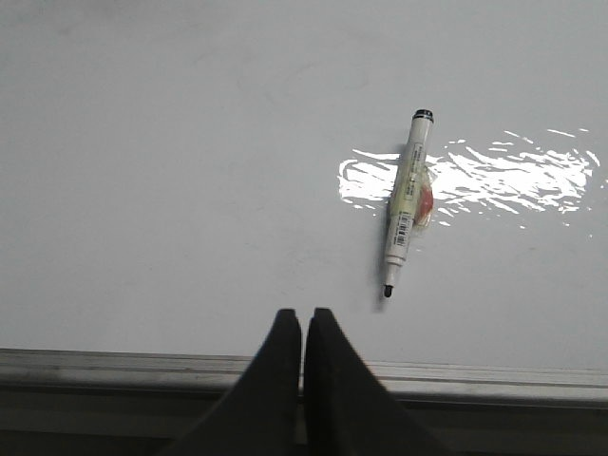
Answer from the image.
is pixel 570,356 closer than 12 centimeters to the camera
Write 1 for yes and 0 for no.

0

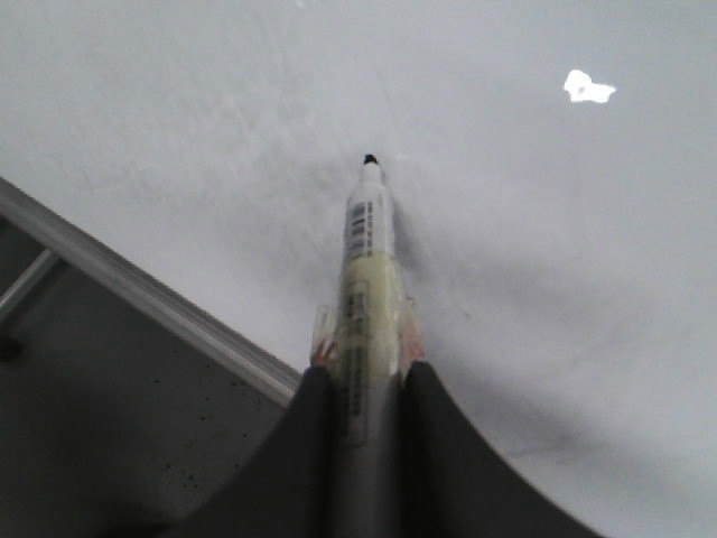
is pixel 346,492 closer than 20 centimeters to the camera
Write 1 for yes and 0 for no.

1

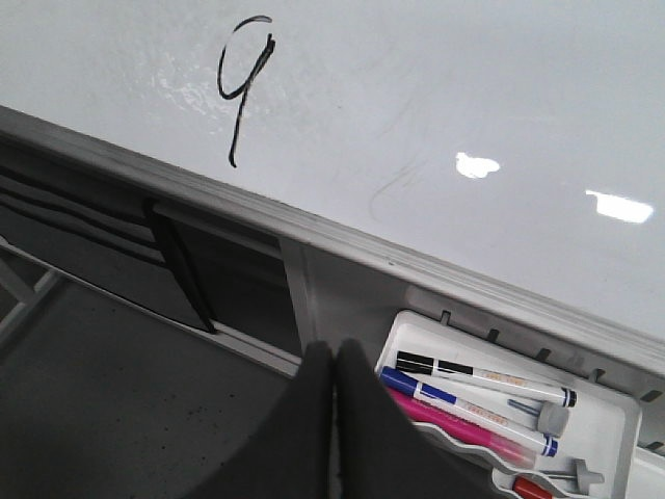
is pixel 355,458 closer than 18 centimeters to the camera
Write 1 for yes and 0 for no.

1

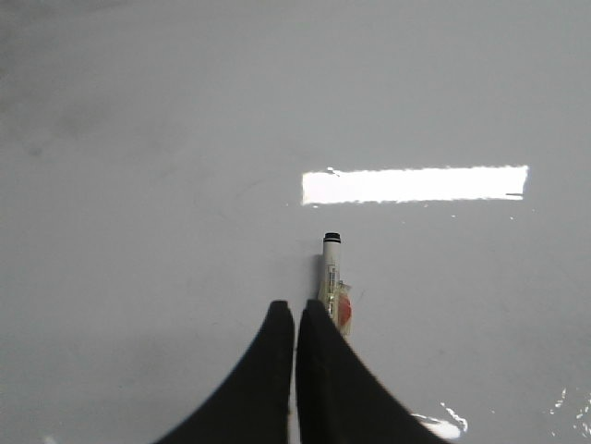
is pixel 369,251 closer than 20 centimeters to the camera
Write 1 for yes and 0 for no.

0

